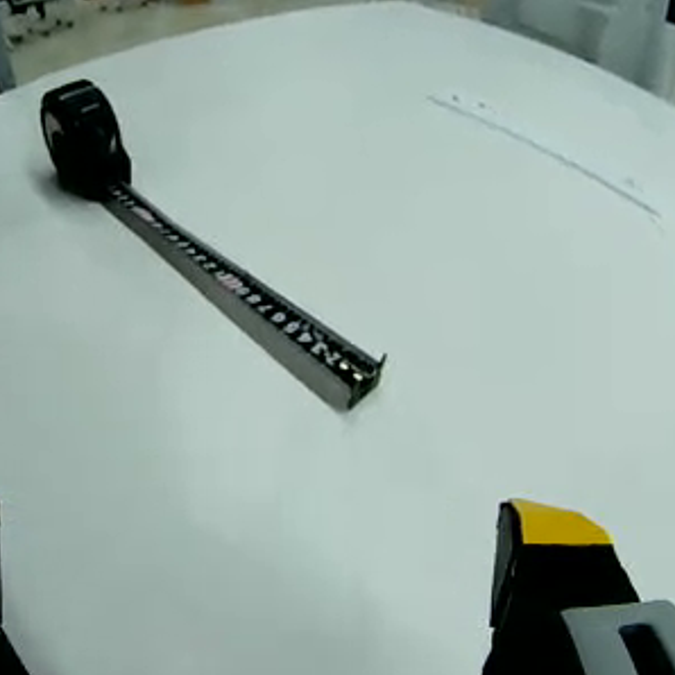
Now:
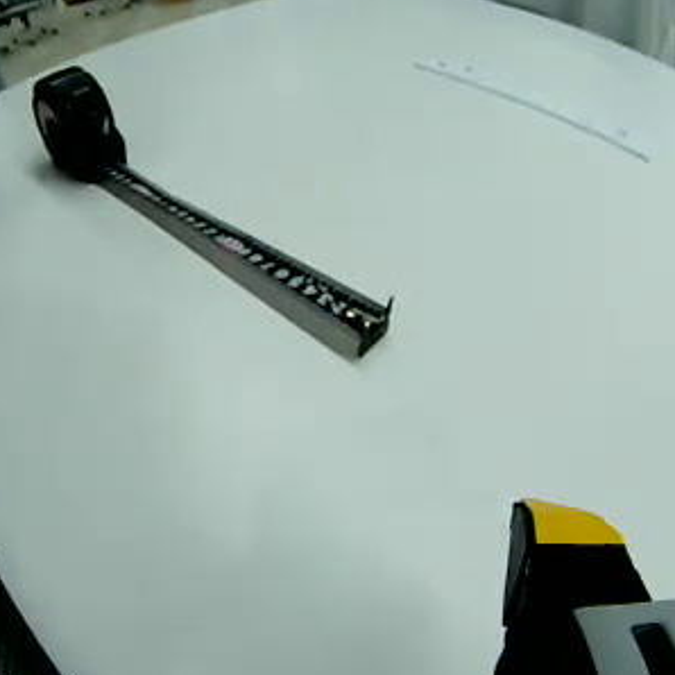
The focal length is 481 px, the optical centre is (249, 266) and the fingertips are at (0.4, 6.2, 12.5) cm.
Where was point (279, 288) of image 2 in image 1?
[274, 332]
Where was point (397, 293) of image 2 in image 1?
[389, 350]
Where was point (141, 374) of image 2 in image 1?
[133, 409]
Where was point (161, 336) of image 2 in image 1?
[155, 371]
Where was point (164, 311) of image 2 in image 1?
[160, 343]
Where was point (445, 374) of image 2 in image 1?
[431, 431]
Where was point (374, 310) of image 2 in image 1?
[367, 364]
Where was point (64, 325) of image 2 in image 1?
[60, 351]
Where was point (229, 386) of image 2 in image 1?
[219, 429]
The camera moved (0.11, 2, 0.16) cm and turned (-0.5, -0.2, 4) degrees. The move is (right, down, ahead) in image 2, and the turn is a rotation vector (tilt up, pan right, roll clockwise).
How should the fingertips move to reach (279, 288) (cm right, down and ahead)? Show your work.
Same point in image 1: (274, 332)
Lens distortion: small
Corrected for the turn = (274, 332) rotated by (0.5, 0.2, -4) degrees = (280, 326)
Shift in y = 326 − 288 = 38 px
Pixels from centre = 326 − 266 = 60 px
Depth = (focal length × move down − pixels from centre × move ahead) ÷ shift = (481 × 2 − 60 × 0.16) ÷ 38 = (962 − 9.6) ÷ 38 = 952.4 ÷ 38 = 25.1 cm
Right of the camera = (x − centre x) × depth ÷ focal length = (279 − 249) × 25.1 ÷ 481 = 1.6 cm
Down from the camera = (y − centre y) × depth ÷ focal length = (288 − 266) × 25.1 ÷ 481 = 1.1 cm
Offset = (right, down, depth) − fingertips = (1.6, 1.1, 25.1) − (0.4, 6.2, 12.5) = (1.2, -5.1, 12.6) cm
Between the fingers? no
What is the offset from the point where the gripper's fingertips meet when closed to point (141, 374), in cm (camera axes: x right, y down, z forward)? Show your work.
Same point in image 1: (133, 409)
Lens distortion: too large to triangulate
Estimated depth ≈ 22.3 cm
Right of the camera ≈ -5.2 cm
Down from the camera ≈ 5.2 cm
Offset = (right, down, depth) − fingertips = (-5.2, 5.2, 22.3) − (0.4, 6.2, 12.5) = (-5.6, -1.0, 9.8) cm
Between the fingers? no
